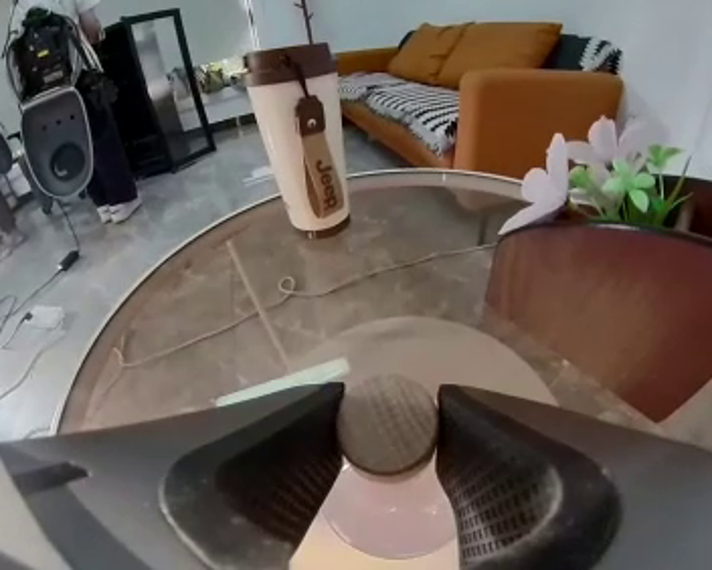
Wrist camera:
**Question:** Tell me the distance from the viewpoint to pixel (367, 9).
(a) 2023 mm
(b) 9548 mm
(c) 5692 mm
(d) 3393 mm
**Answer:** (a)

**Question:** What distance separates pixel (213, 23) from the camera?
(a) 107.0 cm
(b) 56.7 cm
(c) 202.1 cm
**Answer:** (c)

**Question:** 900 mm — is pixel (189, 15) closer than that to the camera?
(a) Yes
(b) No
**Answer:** (b)

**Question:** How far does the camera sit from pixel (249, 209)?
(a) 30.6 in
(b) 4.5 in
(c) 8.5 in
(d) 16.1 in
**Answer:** (d)

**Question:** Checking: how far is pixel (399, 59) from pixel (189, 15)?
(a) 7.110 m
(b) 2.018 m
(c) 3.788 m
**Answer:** (b)

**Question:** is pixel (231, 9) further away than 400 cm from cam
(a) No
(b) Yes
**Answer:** (a)

